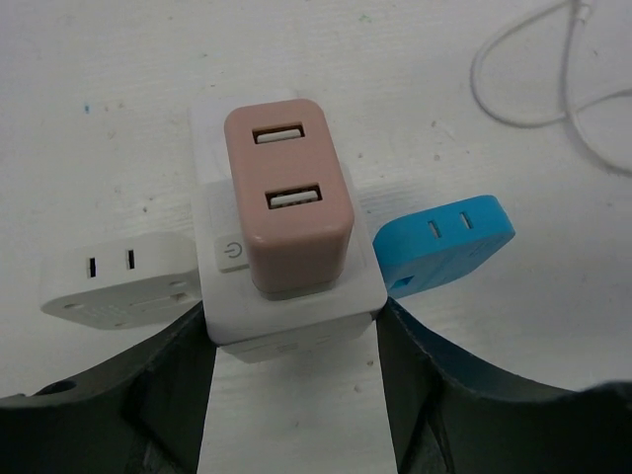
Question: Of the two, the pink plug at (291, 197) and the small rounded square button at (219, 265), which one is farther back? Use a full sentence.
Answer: Looking at the pink plug at (291, 197) and the small rounded square button at (219, 265), the one further back is the small rounded square button.

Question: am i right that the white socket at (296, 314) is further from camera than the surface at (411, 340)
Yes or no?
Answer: yes

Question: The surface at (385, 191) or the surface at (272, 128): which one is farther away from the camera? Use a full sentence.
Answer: As for the surface at (385, 191) and the surface at (272, 128), the farther away is the surface at (385, 191).

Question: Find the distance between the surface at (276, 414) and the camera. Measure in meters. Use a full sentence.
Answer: As far as I can tell, the surface at (276, 414) is 0.200 m from the camera.

